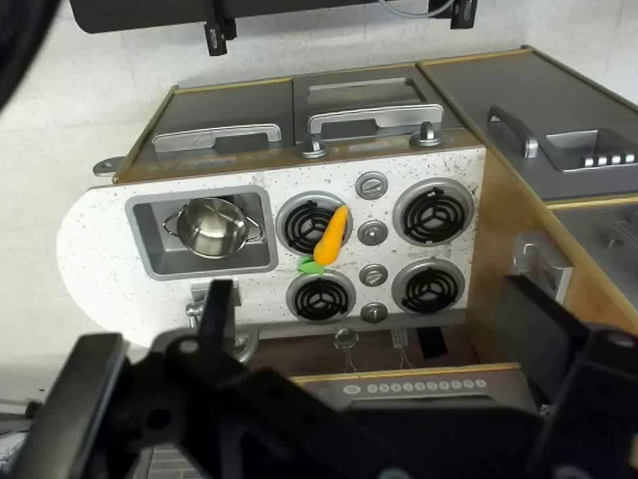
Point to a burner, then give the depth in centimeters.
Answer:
(303, 227), 85.8 centimeters

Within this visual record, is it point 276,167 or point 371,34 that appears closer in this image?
point 276,167

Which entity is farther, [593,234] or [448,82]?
[448,82]

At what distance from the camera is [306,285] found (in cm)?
93.6

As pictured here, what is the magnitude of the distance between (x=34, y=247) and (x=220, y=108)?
87.4 cm

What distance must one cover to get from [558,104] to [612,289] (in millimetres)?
515

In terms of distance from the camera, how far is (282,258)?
90.6 centimetres

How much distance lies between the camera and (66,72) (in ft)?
4.044

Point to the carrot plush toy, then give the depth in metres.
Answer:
(330, 235), 0.855 metres

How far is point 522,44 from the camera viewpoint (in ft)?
4.061

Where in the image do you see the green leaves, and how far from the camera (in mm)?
[310, 266], 905 mm

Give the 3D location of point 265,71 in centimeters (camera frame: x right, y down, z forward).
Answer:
(-14.0, -43.6, 125.9)

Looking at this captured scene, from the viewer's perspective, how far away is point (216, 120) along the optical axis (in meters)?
1.009

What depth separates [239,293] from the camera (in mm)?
953

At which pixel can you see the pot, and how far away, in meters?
(212,228), 0.881 meters

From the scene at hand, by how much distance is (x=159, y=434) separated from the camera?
0.363 feet

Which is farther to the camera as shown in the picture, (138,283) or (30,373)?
(30,373)

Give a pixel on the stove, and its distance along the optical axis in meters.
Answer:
(373, 255), 0.903 meters

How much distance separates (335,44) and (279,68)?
153 millimetres

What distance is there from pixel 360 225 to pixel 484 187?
211 mm

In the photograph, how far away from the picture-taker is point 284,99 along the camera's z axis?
1.090 meters

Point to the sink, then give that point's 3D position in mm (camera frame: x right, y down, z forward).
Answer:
(167, 259), at (-293, 39, 924)

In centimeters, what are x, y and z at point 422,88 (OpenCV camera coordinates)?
(21.1, -31.1, 102.7)
